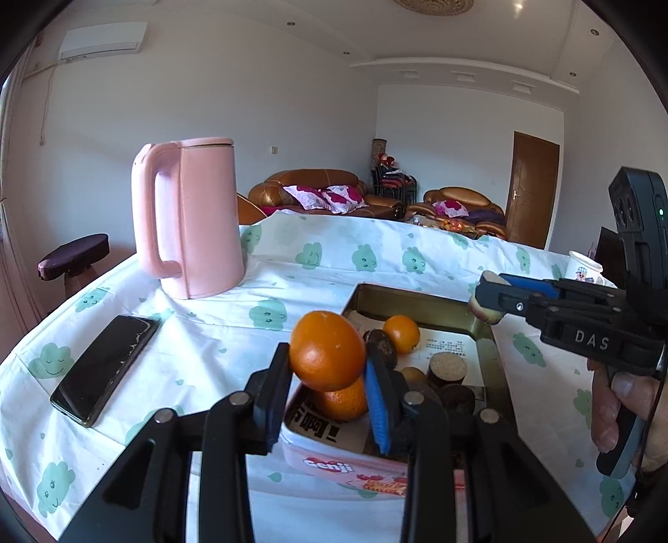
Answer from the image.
Q1. Tell me which of pixel column 189, row 278 and the tin tray @ column 334, row 455 sits nearer to the lens. Reply in plain English.
A1. Comparing how far pixel column 189, row 278 and the tin tray @ column 334, row 455 are from the camera, the nearer is the tin tray @ column 334, row 455.

Q2. Tell me which of pixel column 289, row 493 and pixel column 312, row 143 sits nearer to the lens. Reply in plain English.
A2. Comparing how far pixel column 289, row 493 and pixel column 312, row 143 are from the camera, the nearer is pixel column 289, row 493.

Q3. Tell me which of pixel column 367, row 173 and pixel column 515, row 153 sits nearer to the lens. Reply in plain English.
A3. Comparing how far pixel column 367, row 173 and pixel column 515, row 153 are from the camera, the nearer is pixel column 515, row 153.

